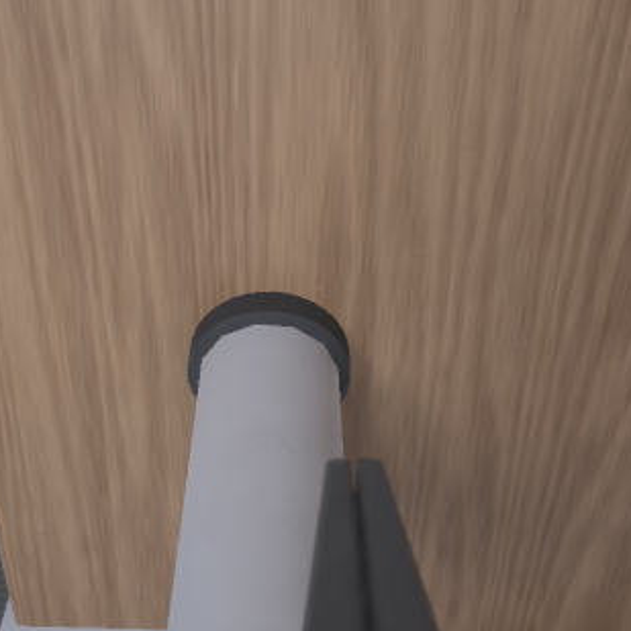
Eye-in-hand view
Distance of the spot at pixel (529,525) from the lens? Answer in centimeters. -> 64.6
How far from the camera would you say the spot at pixel (580,458) is? Answer in centimeters. -> 60.9
Quick one: depth of the spot at pixel (446,489)? Answer in centimeters. -> 62.5
Ranking the spot at pixel (209,33) and the spot at pixel (80,546) by distance from the camera, which comes out farther? -> spot at pixel (80,546)
What's the camera's distance to the spot at pixel (409,380)? Answer in centimeters. -> 56.9
Say the depth of the spot at pixel (544,487). Answer in centimeters. -> 62.4
